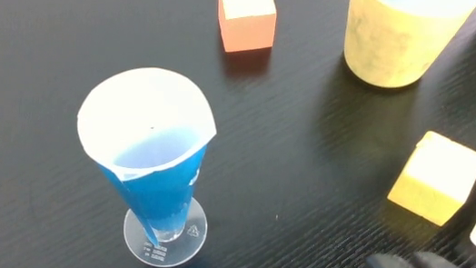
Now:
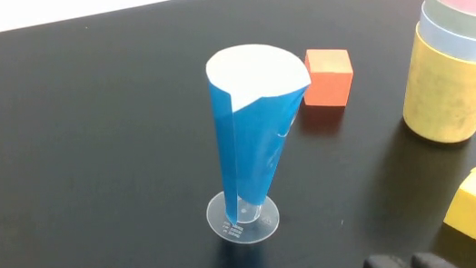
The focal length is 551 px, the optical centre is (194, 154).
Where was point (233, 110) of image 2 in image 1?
[122, 180]
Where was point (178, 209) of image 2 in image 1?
[90, 233]
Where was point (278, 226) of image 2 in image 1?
[207, 235]
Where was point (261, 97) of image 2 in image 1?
[154, 171]
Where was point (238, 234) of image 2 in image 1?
[162, 257]
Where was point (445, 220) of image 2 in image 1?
[389, 197]
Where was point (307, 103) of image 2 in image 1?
[227, 50]
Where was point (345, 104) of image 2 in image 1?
[271, 44]
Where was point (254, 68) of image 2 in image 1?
[142, 110]
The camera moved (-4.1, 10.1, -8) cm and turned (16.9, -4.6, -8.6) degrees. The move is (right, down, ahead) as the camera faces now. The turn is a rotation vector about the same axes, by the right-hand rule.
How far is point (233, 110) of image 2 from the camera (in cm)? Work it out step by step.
In image 1: (122, 180)
Lens distortion: small
Corrected for the turn = (122, 180) rotated by (-16.9, 4.6, 8.6) degrees = (148, 340)
Shift in y = 340 − 110 = 230 px
Pixels from centre = 340 − 154 = 186 px
Depth = (focal length × move down − pixels from centre × move ahead) / shift = (551 × 10.1 − 186 × (-8)) / 230 = (5565.1 − (-1488)) / 230 = 7053.1 / 230 = 30.7 cm
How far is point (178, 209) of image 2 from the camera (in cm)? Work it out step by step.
In image 1: (90, 233)
Lens distortion: small
Corrected for the turn = (90, 233) rotated by (-16.9, 4.6, 8.6) degrees = (104, 394)
Shift in y = 394 − 209 = 185 px
Pixels from centre = 394 − 154 = 240 px
Depth = (focal length × move down − pixels from centre × move ahead) / shift = (551 × 10.1 − 240 × (-8)) / 185 = (5565.1 − (-1920)) / 185 = 7485.1 / 185 = 40.5 cm
